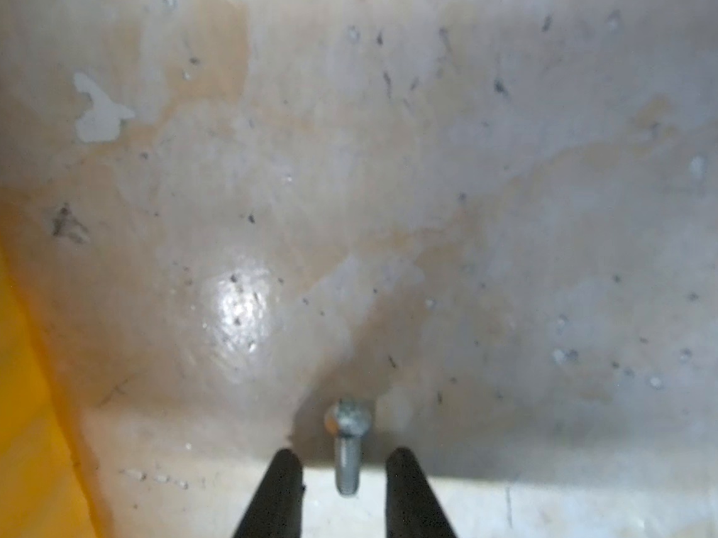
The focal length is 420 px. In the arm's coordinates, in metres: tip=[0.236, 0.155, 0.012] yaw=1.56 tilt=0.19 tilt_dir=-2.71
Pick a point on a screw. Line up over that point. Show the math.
Screw: pixel (347, 417)
Where the gripper would land: (323, 465)
Error right in the image ~ 0.006 m
Error up in the image ~ 0.015 m
Image right, in the arm's axes = (cos(yaw), sin(yaw)) = (cos(1.56), sin(1.56)) = (0.011, 1.000)
Image up, in the arm's axes = (-sin(yaw), cos(yaw)) = (-1.000, 0.011)
Move = error right * image right + error up * image up = 0.006 * (0.011, 1.000) + 0.015 * (-1.000, 0.011) = (-0.015, 0.006) m
New position = tip + move = (0.236, 0.155) + (-0.015, 0.006) = (0.221, 0.161) m
Distance to move = sqrt((-0.015)**2 + 0.006**2) = 0.016 m
Lined up before moving (within 0.02 m)? 0.016 < 0.02, so yes
